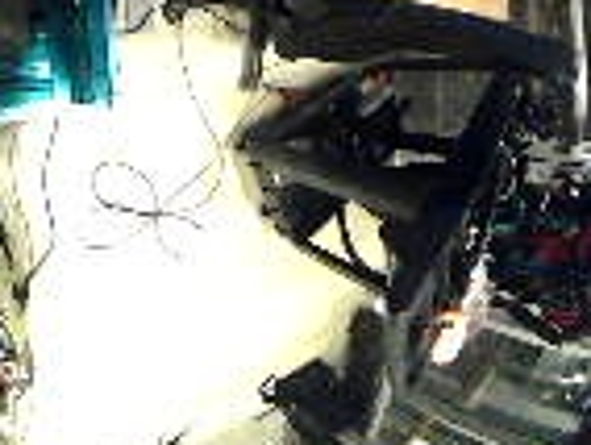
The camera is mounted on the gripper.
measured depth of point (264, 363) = 6.3 feet
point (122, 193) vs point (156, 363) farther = point (156, 363)
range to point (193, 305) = 4.6 feet
